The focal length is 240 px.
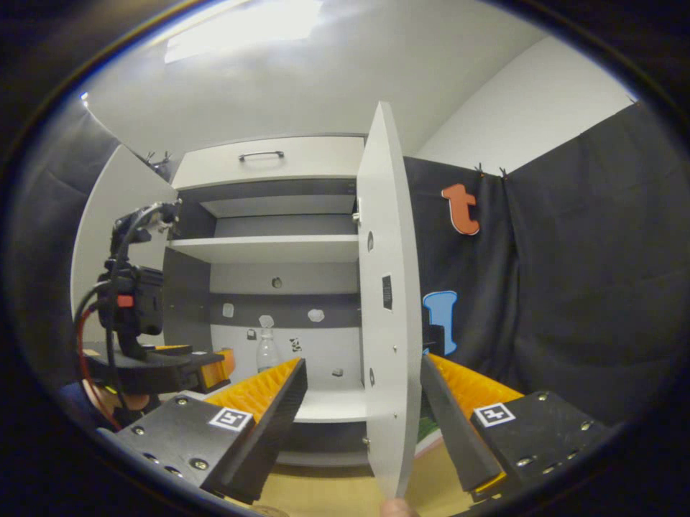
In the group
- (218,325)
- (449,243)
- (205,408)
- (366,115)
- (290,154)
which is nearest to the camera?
(205,408)

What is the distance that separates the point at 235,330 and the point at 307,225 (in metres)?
0.461

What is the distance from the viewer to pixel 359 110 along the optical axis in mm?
1665

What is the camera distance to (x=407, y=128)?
2.000 metres

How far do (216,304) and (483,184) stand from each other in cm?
133.9

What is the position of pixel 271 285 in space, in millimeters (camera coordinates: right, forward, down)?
(-234, 701, 95)

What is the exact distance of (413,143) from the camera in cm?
223.5

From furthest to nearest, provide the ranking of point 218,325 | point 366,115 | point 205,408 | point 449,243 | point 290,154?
point 366,115 → point 449,243 → point 218,325 → point 290,154 → point 205,408

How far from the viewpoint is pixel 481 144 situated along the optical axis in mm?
1302

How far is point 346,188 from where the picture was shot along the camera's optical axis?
532mm

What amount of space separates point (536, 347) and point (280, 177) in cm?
115.1

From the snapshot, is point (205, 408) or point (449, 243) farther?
point (449, 243)

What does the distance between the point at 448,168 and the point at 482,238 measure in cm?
43.3

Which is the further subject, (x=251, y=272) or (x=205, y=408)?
(x=251, y=272)

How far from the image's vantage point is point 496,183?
1016 millimetres

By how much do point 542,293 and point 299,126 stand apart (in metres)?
2.341

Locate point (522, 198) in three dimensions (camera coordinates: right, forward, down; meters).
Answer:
(0.882, 0.875, -0.353)

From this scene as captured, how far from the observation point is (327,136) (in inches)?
20.00

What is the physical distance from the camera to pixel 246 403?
0.278 feet

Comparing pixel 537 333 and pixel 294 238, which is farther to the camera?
pixel 537 333

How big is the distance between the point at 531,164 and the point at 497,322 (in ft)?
3.021

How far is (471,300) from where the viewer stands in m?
0.835

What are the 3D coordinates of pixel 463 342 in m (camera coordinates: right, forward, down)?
(0.474, 0.790, 0.385)
